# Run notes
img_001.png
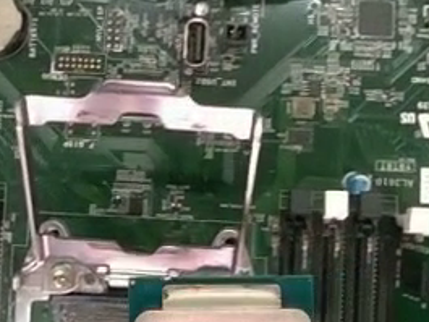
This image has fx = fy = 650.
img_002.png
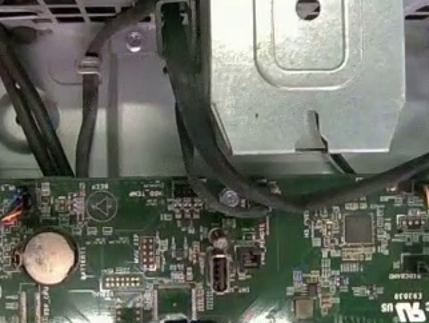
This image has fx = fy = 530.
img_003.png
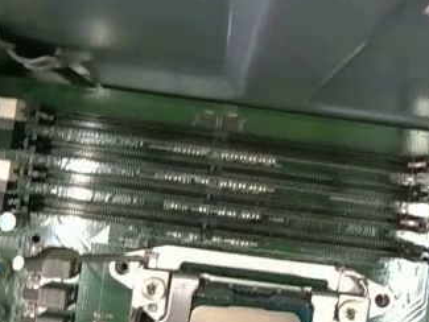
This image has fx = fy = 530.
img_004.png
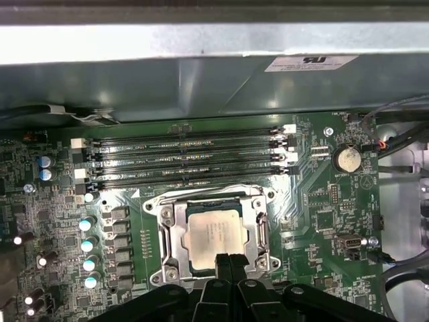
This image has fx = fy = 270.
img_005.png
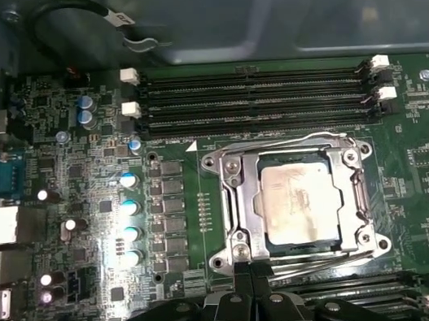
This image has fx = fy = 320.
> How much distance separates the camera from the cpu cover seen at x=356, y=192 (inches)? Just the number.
7.1
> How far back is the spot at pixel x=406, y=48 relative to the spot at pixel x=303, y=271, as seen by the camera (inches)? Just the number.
1.1
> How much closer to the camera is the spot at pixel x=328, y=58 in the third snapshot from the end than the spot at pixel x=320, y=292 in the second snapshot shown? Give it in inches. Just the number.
3.7
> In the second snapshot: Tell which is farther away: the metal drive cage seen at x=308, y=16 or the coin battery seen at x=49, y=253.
coin battery
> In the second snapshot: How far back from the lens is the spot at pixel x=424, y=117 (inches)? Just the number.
9.3
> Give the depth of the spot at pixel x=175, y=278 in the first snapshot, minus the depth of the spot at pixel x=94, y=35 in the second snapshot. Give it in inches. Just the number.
-2.2
